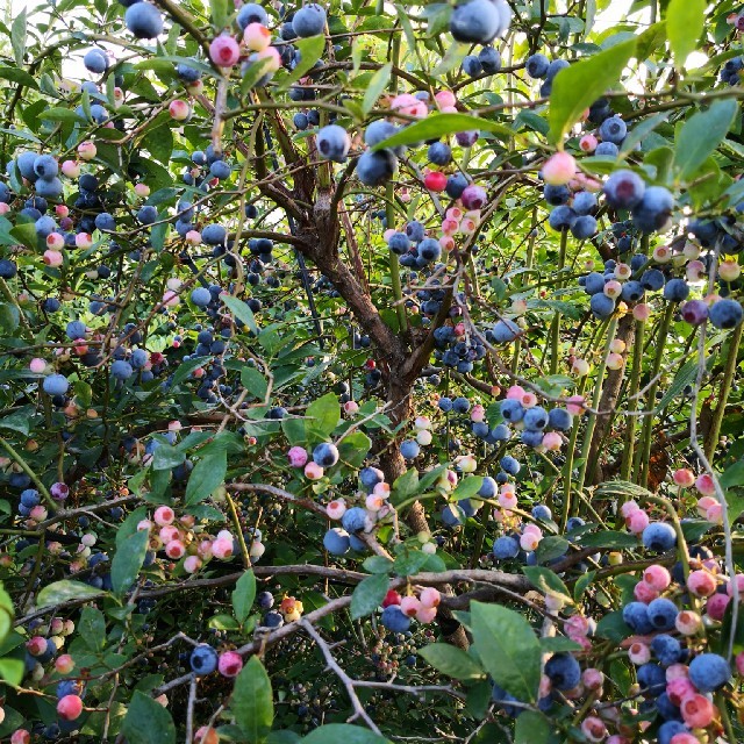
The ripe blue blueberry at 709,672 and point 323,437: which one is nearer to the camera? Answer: the ripe blue blueberry at 709,672
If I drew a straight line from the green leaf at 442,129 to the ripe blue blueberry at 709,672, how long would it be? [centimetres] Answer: 23 centimetres
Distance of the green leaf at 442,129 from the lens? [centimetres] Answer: 37 centimetres
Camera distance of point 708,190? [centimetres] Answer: 41 centimetres
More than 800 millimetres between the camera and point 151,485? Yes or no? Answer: no
